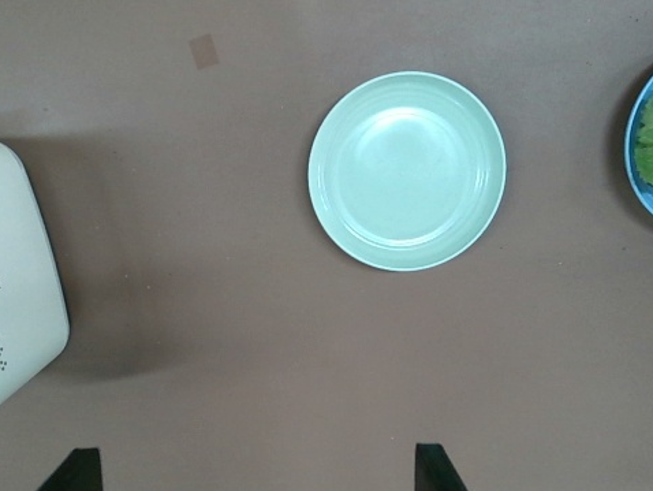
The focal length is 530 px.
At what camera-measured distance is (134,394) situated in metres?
0.596

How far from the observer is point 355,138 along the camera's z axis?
54.4cm

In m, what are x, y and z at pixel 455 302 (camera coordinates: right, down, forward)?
(0.141, 0.063, 0.591)

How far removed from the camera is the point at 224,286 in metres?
0.577

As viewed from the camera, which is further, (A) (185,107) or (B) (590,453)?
(B) (590,453)

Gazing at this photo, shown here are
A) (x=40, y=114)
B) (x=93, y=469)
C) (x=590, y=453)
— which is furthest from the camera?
(x=590, y=453)

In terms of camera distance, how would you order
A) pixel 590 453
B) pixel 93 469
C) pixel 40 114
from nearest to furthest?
1. pixel 93 469
2. pixel 40 114
3. pixel 590 453

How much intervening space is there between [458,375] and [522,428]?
103 millimetres

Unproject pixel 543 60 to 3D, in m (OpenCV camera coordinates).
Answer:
(0.217, -0.186, 0.548)

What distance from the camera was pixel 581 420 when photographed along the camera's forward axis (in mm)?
622

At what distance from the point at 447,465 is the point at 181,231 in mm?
473

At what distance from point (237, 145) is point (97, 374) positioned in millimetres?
306

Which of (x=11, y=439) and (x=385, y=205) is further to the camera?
(x=11, y=439)

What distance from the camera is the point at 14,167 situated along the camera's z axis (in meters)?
0.510

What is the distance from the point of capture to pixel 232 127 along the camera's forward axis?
1.792 feet

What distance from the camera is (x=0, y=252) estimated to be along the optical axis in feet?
1.488

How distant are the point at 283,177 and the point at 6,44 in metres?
0.313

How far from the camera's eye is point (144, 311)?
0.578 meters

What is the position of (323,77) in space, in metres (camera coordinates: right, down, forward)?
(-0.004, -0.170, 0.541)

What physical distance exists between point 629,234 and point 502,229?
0.137 m

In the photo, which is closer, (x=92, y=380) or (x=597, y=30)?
(x=597, y=30)

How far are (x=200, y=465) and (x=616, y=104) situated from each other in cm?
60.7

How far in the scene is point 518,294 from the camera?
592 mm
